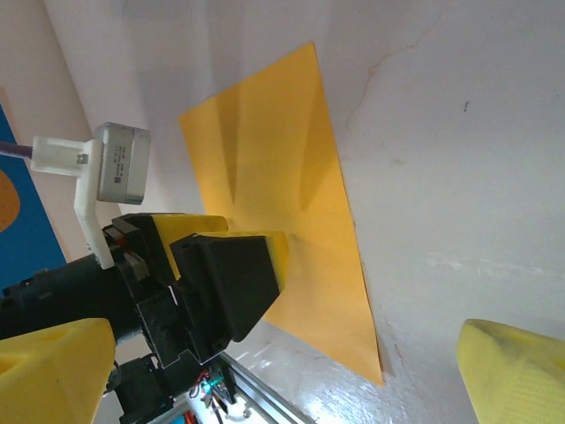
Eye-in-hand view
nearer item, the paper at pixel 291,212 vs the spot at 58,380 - The spot at 58,380
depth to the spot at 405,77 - 5.3 inches
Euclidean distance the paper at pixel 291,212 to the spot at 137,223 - 4.5 inches
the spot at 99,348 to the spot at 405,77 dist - 5.4 inches
